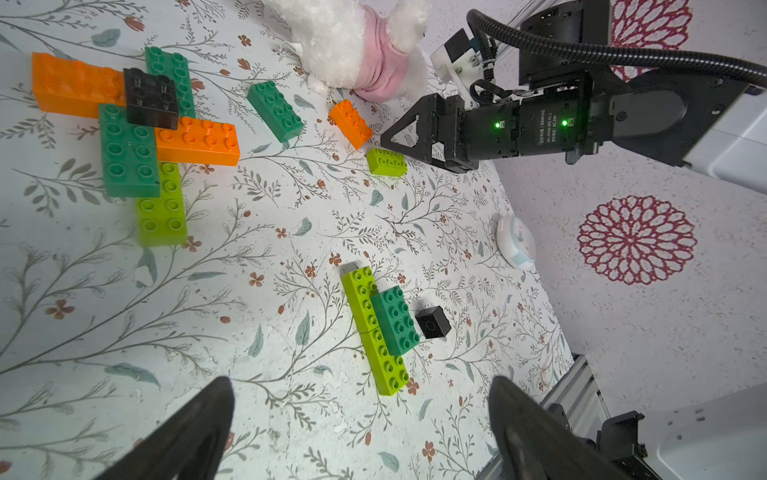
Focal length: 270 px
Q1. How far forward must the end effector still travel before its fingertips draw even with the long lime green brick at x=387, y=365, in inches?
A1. 5.3 inches

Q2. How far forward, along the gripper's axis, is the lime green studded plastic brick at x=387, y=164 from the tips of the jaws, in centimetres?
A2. 35.4 centimetres

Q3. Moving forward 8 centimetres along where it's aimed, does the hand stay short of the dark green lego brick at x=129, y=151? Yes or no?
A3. yes

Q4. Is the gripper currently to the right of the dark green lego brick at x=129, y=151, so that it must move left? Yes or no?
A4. yes

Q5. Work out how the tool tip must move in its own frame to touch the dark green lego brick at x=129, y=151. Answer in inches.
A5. 7.0 inches left / 2.0 inches up / 5.8 inches forward

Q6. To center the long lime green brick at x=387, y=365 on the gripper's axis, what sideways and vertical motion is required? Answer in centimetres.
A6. 2.4 centimetres right / 15.6 centimetres down

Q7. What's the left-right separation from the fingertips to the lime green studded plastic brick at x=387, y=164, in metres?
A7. 0.035 metres right

